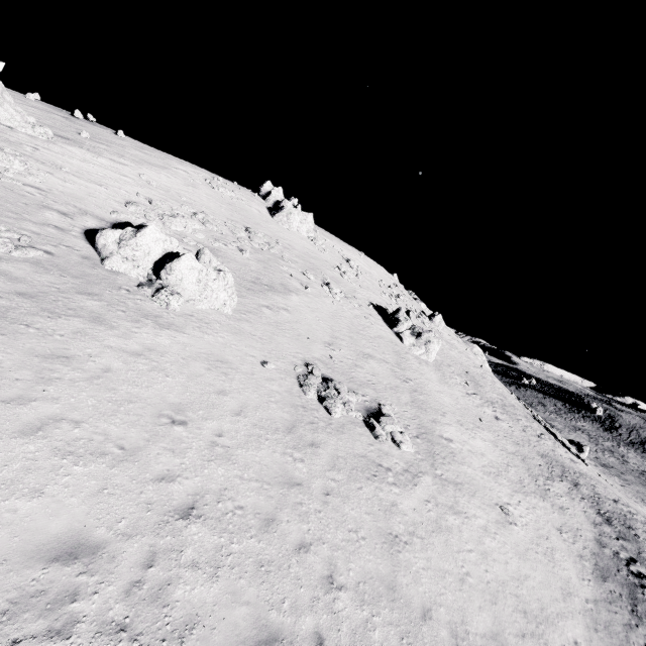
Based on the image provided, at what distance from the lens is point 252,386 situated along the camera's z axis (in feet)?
45.7

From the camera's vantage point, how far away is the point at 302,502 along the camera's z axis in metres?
10.2

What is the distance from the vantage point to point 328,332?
936 inches

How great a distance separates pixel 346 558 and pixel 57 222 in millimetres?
19684

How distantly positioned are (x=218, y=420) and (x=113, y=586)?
535 centimetres

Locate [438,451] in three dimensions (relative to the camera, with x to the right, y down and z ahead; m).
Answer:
(6.60, 7.35, 18.45)

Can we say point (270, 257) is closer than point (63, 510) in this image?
No

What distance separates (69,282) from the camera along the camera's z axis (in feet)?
42.8

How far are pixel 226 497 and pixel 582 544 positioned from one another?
2078cm

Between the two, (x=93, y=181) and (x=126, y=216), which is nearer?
(x=126, y=216)

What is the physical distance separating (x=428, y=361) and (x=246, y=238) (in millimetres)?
21755

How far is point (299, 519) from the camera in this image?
9.64 metres

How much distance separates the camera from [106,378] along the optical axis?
399 inches

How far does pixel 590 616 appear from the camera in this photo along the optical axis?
43.9 ft

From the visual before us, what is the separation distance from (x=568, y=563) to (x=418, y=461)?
28.4 feet

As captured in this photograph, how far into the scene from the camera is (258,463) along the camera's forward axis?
10.6 m

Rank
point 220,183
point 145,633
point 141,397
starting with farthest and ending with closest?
point 220,183 > point 141,397 > point 145,633

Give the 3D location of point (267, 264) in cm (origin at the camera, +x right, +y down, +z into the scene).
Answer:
(-473, -499, 2780)

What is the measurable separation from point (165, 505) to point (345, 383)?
40.4ft

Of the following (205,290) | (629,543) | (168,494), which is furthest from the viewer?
(629,543)

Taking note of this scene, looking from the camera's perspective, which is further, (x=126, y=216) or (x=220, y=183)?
(x=220, y=183)

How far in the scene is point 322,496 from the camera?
10914mm

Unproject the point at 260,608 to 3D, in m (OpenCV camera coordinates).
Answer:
(-1.38, 6.32, 7.16)
